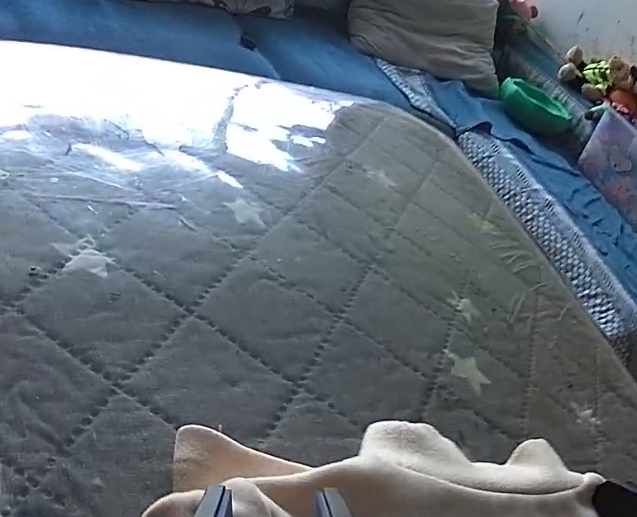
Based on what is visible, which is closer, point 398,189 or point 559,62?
point 398,189

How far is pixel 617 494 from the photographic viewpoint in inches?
9.09

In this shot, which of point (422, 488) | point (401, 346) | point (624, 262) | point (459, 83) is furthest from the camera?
point (459, 83)

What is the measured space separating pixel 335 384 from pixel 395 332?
0.059 metres

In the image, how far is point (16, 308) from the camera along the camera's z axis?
0.216m

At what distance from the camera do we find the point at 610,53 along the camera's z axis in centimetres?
213.5

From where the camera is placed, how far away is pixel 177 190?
31.7 centimetres

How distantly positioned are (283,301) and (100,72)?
0.224 meters

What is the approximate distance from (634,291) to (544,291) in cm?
116.5

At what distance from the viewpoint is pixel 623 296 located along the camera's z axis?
134.0 centimetres

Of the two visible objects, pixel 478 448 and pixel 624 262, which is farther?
pixel 624 262

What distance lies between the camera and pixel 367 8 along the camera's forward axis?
1.988 metres

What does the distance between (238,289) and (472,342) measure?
5.36 inches

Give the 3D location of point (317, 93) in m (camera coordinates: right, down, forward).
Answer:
(0.001, -0.141, 0.510)

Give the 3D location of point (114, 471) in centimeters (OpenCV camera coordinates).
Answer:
(-6.7, 6.9, 18.4)

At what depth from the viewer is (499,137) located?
1747 millimetres

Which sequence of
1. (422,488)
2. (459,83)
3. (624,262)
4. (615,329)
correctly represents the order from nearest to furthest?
(422,488)
(615,329)
(624,262)
(459,83)

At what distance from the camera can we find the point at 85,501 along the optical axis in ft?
0.562

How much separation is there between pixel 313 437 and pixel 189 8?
1599 mm

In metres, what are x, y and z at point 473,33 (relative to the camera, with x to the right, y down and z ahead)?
(0.580, -0.850, 2.130)

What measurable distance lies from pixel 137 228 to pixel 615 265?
4.760 feet

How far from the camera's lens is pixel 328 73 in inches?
62.40
